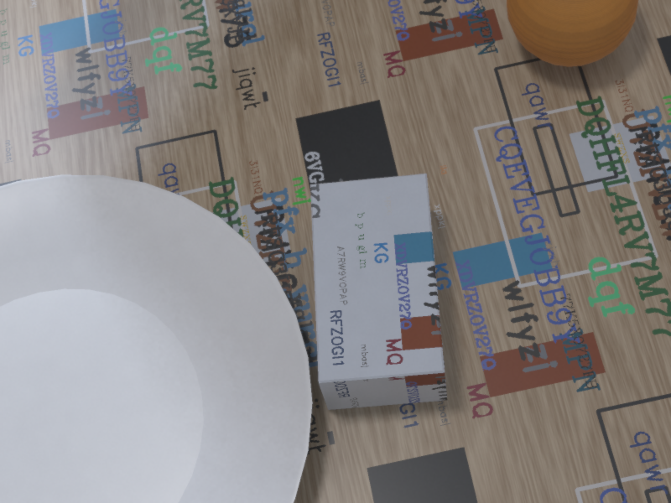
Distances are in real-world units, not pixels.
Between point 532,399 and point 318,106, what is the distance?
19.7 cm

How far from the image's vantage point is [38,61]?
2.301 feet

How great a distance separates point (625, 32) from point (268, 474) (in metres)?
0.282

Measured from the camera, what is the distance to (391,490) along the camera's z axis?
22.45 inches

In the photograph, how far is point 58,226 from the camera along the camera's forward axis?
63.5 cm

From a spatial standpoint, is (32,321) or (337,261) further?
(32,321)

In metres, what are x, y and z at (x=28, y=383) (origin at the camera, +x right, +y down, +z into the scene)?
(-0.150, 0.064, 0.610)

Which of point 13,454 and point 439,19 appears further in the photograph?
point 439,19

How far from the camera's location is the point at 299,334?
58.2 centimetres

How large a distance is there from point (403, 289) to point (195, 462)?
12.6 cm

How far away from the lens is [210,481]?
574mm

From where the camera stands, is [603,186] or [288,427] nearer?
[288,427]

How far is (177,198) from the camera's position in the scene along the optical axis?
0.623 m

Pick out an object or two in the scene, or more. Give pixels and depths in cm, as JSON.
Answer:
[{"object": "box", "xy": [376, 293], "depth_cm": 57.3}]

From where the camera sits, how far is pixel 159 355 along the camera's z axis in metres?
0.609

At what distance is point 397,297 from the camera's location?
571 mm

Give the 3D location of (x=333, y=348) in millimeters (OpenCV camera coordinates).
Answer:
(-1, 44, 563)

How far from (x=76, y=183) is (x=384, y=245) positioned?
0.165m
